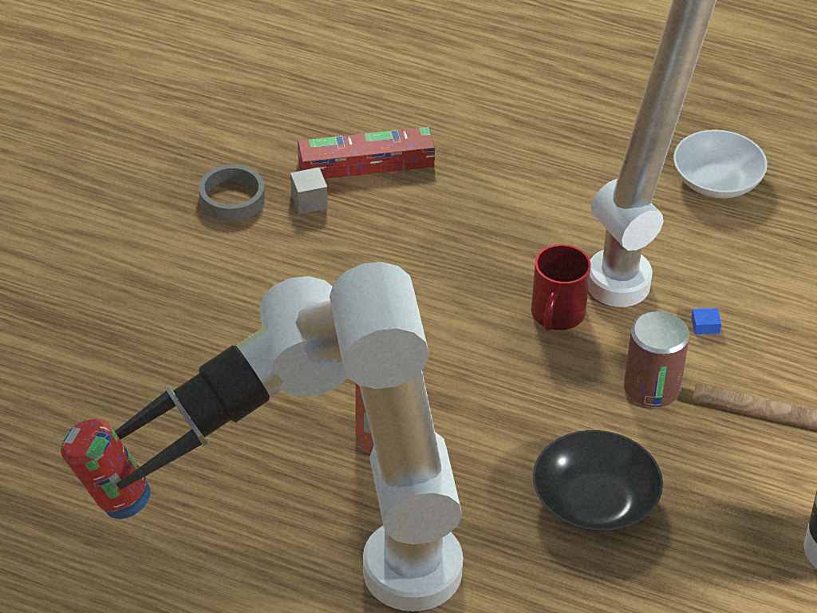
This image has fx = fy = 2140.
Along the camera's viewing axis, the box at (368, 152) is 10.0 feet out.
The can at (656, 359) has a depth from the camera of 8.9 feet.
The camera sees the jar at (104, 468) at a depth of 7.6 feet.
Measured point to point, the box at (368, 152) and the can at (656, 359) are 1.9 feet apart.
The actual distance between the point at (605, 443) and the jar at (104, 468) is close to 2.3 feet.
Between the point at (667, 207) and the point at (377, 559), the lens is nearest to the point at (377, 559).
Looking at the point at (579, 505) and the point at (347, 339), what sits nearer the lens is the point at (347, 339).
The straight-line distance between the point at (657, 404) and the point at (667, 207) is 1.3 feet.
